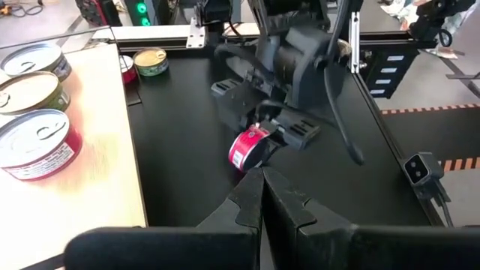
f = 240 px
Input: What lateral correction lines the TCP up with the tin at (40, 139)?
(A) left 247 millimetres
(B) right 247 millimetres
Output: (A) left 247 millimetres
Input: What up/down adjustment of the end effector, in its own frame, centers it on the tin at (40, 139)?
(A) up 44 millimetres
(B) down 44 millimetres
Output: (B) down 44 millimetres
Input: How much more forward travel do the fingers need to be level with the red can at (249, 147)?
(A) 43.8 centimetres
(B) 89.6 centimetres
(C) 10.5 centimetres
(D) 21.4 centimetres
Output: (D) 21.4 centimetres
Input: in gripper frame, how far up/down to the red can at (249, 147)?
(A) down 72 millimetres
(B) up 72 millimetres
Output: (A) down 72 millimetres
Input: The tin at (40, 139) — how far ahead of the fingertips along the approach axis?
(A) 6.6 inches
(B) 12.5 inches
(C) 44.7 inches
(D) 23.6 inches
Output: (A) 6.6 inches
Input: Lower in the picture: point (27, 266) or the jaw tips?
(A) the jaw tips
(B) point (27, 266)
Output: (B) point (27, 266)
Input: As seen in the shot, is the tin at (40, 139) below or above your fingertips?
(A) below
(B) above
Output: (B) above
